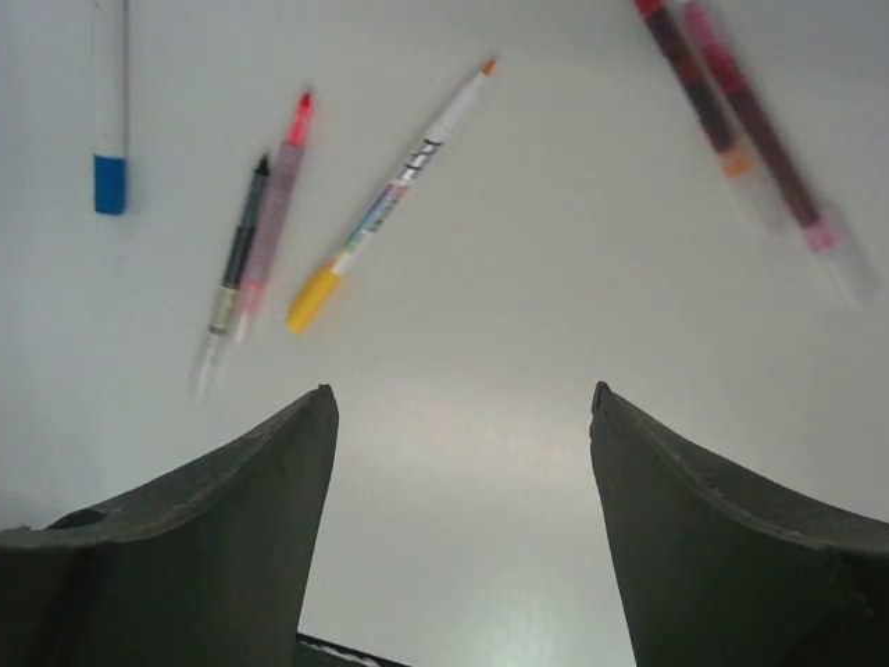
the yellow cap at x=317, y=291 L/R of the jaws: left
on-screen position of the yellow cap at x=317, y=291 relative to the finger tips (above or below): above
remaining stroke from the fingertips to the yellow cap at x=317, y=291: 13.7 centimeters
